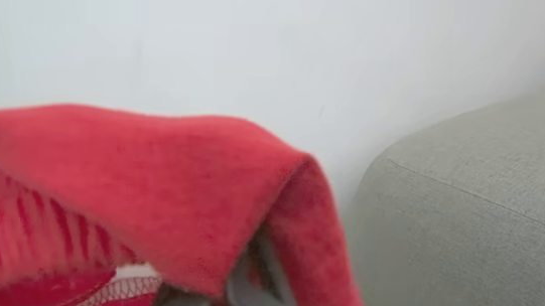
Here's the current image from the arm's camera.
(1) Report the depth value at the surface at (187, 17). I need it in inches. No need to be exact.
Solution: Somewhere near 22 inches.
(2) Camera distance of the surface at (306, 139) (inches)? No need to be exact.
Solution: About 29 inches from the camera.
(3) Find the distance between the surface at (449, 239) and the camera. I need it in inches. No need to be exact.
Solution: Depth: 22 inches.
